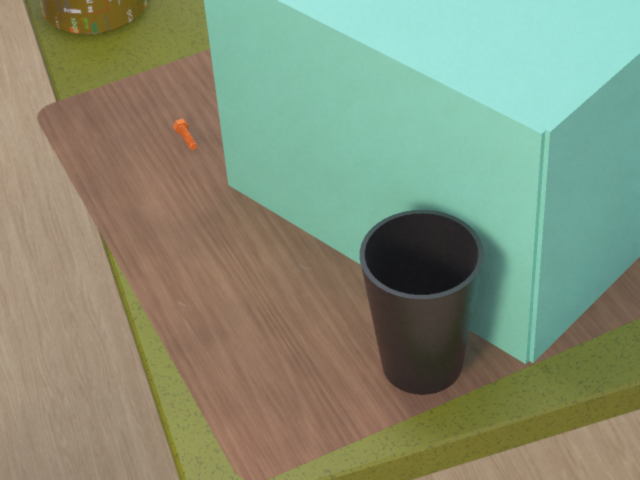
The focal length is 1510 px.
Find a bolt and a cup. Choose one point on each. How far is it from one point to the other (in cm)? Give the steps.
Bolt: pixel (184, 131), depth ≈ 110.4 cm
Cup: pixel (421, 322), depth ≈ 86.9 cm
Gap in the image plane ≈ 20.2 cm
Depth gap = 110.4 − 86.9 = 23.5 cm
Total distance = √(gap in the image plane² + depth gap²) = √(20.2² + 23.5²) = 31.0 cm
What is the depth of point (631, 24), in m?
0.868
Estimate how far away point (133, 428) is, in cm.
209.0
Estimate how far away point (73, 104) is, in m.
1.143
